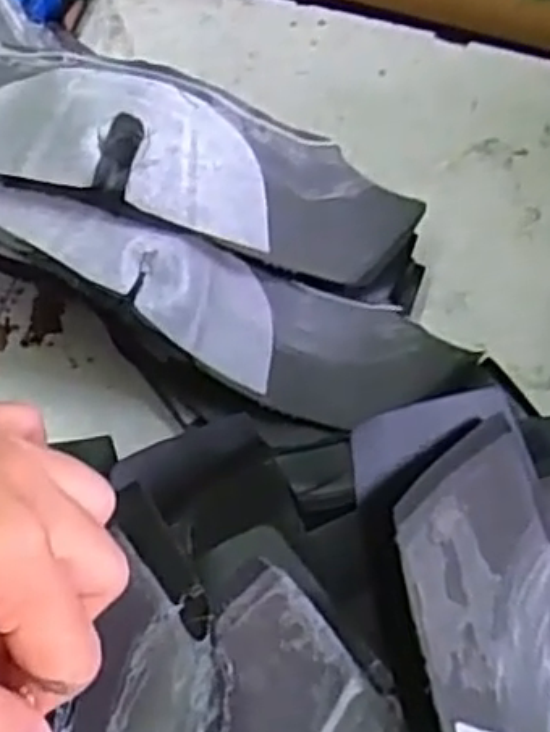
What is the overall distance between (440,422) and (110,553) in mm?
120

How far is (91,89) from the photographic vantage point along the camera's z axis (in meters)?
0.414

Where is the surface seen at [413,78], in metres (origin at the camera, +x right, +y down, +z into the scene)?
(0.082, -0.172, 0.582)

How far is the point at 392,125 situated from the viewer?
1.867 ft

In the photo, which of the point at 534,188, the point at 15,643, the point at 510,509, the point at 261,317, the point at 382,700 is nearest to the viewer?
the point at 15,643

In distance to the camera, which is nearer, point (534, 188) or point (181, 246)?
point (181, 246)

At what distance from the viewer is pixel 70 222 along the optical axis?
0.411 m

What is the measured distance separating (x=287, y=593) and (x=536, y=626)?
0.083 meters

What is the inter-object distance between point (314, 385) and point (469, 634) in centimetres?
19.1

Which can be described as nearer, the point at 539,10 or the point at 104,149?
the point at 104,149

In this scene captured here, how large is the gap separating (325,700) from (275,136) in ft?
0.877

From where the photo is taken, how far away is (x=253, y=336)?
45.2 cm

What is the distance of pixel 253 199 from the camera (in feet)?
1.432

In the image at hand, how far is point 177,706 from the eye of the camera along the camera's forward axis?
0.877 ft

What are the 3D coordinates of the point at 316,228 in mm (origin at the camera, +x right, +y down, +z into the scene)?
(19, -66, 466)

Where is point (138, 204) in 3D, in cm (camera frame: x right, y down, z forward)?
(-5.8, -6.8, 40.5)

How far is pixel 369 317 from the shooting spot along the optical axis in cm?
48.7

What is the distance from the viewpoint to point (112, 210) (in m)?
0.408

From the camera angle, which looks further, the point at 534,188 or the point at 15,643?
the point at 534,188

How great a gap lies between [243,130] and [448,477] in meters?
0.208

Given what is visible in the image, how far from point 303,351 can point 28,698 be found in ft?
0.846

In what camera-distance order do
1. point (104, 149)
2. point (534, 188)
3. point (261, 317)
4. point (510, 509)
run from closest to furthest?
point (510, 509), point (104, 149), point (261, 317), point (534, 188)

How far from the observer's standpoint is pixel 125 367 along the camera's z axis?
0.481m
